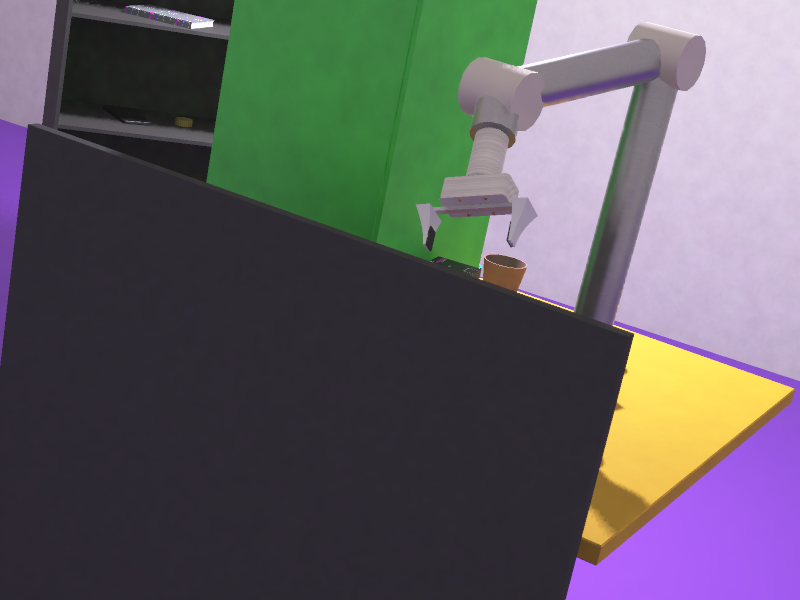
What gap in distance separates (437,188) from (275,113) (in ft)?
0.893

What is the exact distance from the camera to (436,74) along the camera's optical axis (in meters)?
2.002

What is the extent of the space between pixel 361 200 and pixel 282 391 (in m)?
0.347

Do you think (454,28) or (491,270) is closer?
(454,28)

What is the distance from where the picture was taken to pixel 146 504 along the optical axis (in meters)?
1.988

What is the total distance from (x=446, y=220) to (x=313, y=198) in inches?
8.36

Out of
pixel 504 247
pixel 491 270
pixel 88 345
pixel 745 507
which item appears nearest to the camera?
pixel 88 345

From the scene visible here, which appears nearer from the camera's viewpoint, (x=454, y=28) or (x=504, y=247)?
(x=454, y=28)

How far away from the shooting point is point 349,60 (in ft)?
6.605

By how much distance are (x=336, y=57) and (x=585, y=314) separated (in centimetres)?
52.0

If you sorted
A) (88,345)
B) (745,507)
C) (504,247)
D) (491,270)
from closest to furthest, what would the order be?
(88,345) → (491,270) → (745,507) → (504,247)

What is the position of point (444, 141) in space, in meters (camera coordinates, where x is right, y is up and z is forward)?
(0.066, 0.236, 2.073)

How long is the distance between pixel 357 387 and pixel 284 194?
465 millimetres

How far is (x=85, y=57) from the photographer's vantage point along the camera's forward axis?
3.455 meters

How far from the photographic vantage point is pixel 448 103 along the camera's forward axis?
2048 mm

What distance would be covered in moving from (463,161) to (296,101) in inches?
10.63

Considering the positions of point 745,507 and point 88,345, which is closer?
point 88,345

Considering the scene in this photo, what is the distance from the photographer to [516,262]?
2.742 metres

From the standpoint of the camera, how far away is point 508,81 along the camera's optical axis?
177.4 centimetres

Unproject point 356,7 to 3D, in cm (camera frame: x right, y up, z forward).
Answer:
(-6.2, 41.9, 199.4)

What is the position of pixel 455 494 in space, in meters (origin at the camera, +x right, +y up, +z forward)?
(0.069, -0.240, 1.719)

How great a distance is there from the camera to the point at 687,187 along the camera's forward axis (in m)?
5.142

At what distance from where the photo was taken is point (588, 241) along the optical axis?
210.86 inches
